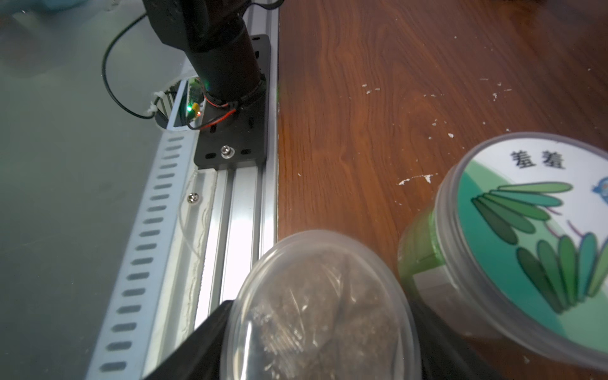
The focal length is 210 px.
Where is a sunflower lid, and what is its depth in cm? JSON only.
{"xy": [533, 194], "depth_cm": 8.8}
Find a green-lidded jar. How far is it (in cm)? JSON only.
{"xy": [503, 252], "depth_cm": 8.0}
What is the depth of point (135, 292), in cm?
16.6
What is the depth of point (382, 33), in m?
0.30
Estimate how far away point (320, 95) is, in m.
0.25
